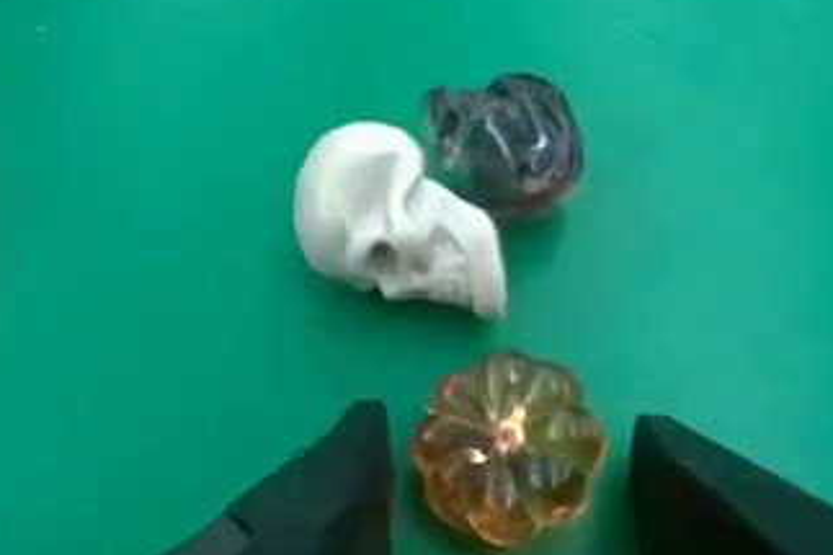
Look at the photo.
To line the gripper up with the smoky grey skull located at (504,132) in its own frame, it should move 0.2 cm to the left and 3.7 cm up.
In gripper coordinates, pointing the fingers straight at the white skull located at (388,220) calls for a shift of 1.7 cm to the left and 2.7 cm up.
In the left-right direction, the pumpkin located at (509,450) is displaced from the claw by 0.2 cm to the left.
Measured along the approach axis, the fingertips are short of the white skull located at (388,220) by 1.2 cm.
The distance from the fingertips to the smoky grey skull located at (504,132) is 4.3 cm.
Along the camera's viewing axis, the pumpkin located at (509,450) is 10.3 cm out.
